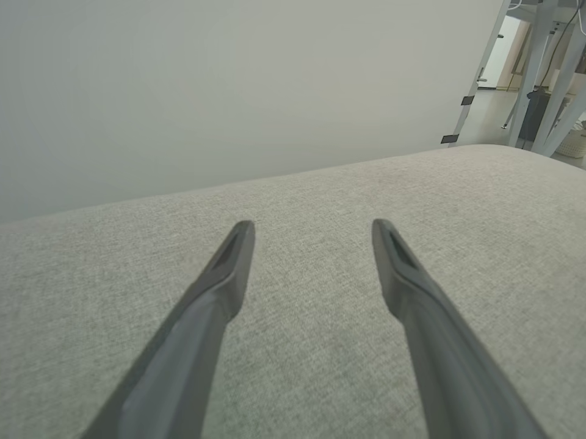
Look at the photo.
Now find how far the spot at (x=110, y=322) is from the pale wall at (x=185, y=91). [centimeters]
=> 35.1 cm
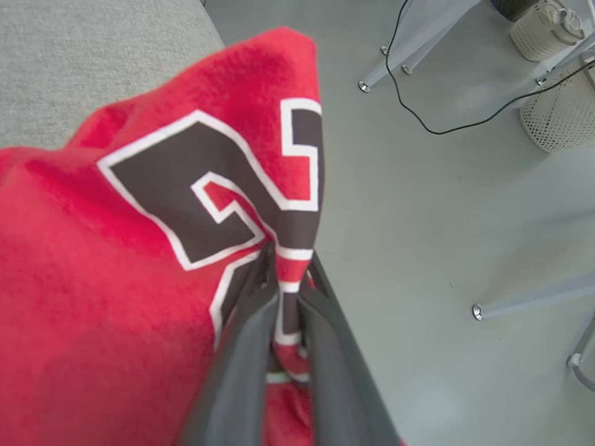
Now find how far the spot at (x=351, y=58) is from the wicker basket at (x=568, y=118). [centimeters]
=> 92.2 cm
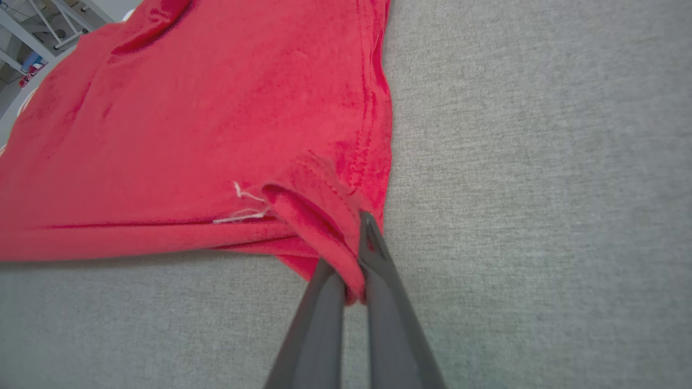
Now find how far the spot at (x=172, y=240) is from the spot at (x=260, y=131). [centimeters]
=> 7.8 cm
